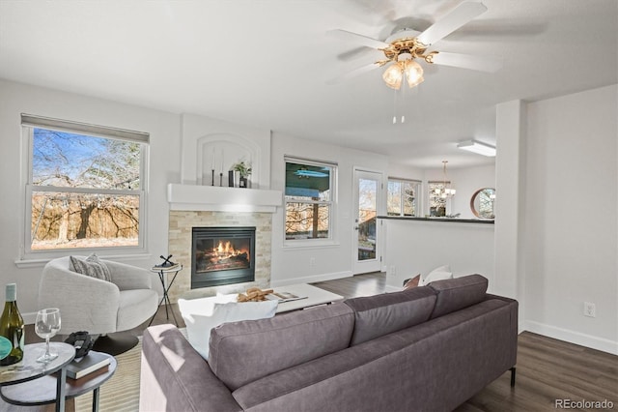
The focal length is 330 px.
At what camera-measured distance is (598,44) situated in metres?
2.28

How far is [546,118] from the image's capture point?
337cm

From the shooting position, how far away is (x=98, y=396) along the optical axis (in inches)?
64.7

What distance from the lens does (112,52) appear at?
8.22ft

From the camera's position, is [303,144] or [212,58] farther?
[303,144]

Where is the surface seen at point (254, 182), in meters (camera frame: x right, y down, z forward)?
(-0.80, -0.35, 4.80)

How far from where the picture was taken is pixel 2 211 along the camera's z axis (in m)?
3.13

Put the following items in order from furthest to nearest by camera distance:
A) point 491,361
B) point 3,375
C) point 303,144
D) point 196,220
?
point 303,144
point 196,220
point 491,361
point 3,375

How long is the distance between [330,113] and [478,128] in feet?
7.04

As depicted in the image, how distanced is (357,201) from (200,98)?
3.65m

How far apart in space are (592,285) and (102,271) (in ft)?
14.8

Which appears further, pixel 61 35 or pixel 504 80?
pixel 504 80

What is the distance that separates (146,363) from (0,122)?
313cm

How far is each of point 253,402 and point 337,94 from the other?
2954 mm

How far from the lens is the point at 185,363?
124cm

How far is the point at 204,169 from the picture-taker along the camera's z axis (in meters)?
4.41

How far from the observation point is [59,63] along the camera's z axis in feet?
8.93

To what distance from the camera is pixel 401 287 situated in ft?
15.6

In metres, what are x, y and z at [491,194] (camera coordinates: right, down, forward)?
(4.34, -0.26, 7.74)

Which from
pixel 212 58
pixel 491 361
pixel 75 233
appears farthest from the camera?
pixel 75 233

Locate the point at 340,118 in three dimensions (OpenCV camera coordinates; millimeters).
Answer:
(405, -1127, 4207)

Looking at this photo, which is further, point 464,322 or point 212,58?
point 212,58

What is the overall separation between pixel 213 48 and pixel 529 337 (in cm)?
389
